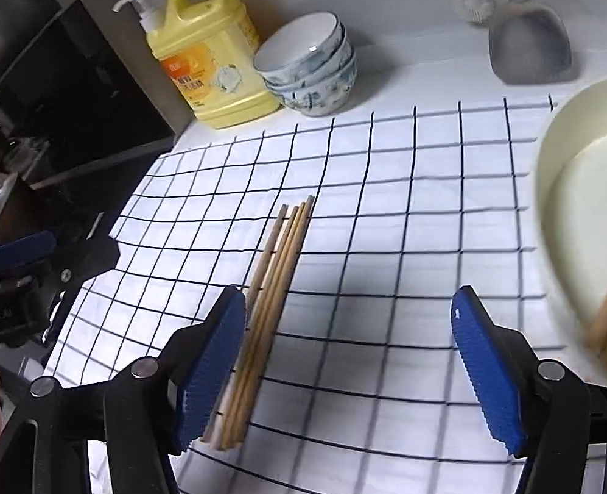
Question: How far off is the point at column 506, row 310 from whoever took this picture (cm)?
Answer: 23.5 cm

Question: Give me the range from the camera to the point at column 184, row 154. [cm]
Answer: 52.3 cm

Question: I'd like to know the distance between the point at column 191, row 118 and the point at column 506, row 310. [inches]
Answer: 22.8 in

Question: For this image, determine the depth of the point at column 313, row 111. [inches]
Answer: 17.0 in

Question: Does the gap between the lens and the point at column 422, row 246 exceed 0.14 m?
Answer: yes

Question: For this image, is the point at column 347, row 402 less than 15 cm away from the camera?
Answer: no

